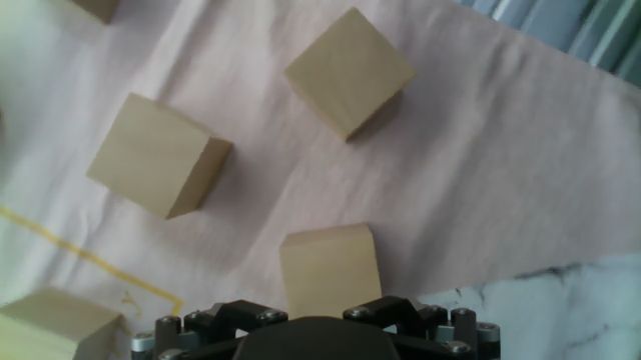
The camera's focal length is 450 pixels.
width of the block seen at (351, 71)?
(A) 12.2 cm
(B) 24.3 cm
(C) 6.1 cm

(C) 6.1 cm

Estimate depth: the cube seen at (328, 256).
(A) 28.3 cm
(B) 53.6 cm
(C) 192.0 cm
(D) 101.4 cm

(A) 28.3 cm

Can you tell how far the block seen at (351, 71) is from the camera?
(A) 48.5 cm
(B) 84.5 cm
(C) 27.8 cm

(C) 27.8 cm

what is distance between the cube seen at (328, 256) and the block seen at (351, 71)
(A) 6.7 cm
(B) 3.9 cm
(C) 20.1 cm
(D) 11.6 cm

(D) 11.6 cm

